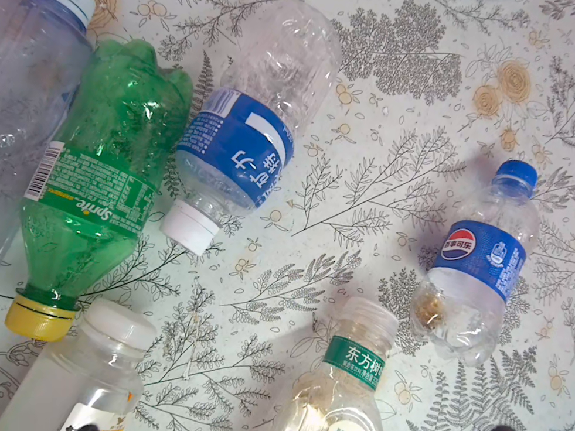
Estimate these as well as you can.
(1) If the image is given a quarter turn counterclockwise, would the blue-capped Pepsi bottle seen at (477, 261) end up below or above the green Sprite bottle seen at (100, 170)?
Solution: Above
(2) A puck slides from the green Sprite bottle seen at (100, 170) horizontally toward the left border of the image. Will it go over the image's central vertical line?
Solution: No
(3) Swinging the camera to the left, is the blue-capped Pepsi bottle seen at (477, 261) lost from view earlier or later than the middle of the current shot?
Solution: Earlier
